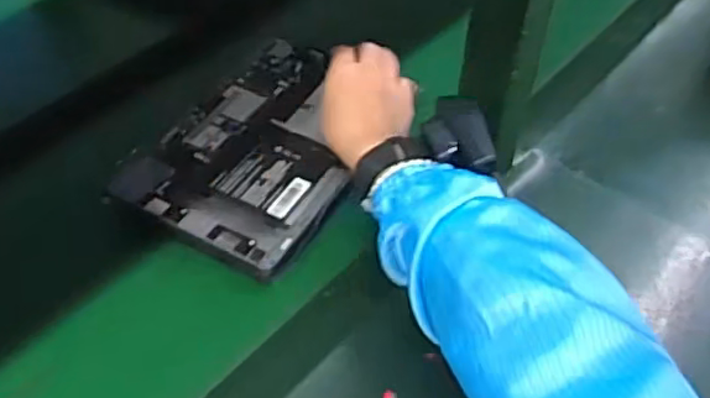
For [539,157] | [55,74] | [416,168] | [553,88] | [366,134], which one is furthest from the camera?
[55,74]

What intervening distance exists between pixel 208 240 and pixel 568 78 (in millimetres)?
407

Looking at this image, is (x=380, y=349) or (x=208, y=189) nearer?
(x=380, y=349)

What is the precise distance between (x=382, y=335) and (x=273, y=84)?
0.897ft

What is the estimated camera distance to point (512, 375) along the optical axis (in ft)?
1.10

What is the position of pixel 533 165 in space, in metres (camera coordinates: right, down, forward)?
(0.151, -0.029, 0.611)

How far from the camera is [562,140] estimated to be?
658 mm

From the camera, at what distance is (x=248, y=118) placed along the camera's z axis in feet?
2.11

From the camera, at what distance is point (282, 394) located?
0.48m

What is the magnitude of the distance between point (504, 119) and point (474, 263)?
0.18 meters

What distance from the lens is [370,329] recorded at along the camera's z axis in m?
0.52

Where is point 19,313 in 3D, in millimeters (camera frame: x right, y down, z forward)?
(-332, 113, 712)

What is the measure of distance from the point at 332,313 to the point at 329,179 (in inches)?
4.57

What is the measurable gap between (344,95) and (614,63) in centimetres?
34.0

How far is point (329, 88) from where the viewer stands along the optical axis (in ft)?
1.84

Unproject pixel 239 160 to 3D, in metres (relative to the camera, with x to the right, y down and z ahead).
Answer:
(-0.097, -0.033, 0.605)

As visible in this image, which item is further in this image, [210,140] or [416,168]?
[210,140]

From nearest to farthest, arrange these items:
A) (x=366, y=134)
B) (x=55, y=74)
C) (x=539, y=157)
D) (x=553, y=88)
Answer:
(x=366, y=134)
(x=539, y=157)
(x=553, y=88)
(x=55, y=74)

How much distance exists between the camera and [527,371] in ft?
1.10

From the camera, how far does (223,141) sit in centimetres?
62.1

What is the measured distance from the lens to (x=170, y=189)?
0.58 metres

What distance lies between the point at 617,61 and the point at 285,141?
369mm

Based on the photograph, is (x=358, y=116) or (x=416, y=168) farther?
(x=358, y=116)
